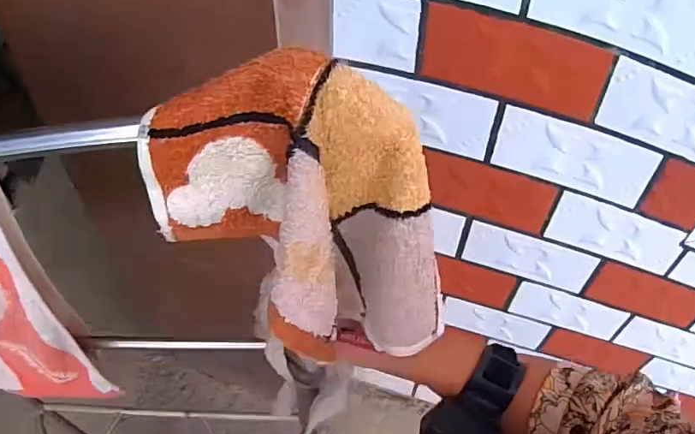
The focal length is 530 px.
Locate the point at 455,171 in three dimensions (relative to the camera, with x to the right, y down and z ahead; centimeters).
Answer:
(14.5, -6.4, 70.1)

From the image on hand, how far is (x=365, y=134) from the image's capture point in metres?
0.233

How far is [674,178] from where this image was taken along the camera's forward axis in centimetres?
56.0

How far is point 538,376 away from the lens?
35.8 centimetres

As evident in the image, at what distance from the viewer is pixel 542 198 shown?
66.8 cm

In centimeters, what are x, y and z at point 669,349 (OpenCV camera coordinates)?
(59.5, 22.5, 81.2)

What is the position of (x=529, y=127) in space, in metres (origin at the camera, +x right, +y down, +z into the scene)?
(0.217, -0.111, 0.598)

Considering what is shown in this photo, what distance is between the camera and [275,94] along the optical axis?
209 mm

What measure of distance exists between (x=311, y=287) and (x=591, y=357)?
2.882 feet

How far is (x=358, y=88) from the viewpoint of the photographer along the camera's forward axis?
222 millimetres

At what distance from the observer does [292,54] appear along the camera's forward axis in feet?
0.703

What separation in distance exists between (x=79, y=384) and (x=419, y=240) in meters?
0.388

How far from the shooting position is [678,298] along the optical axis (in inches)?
27.87

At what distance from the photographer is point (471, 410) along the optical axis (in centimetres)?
35.1
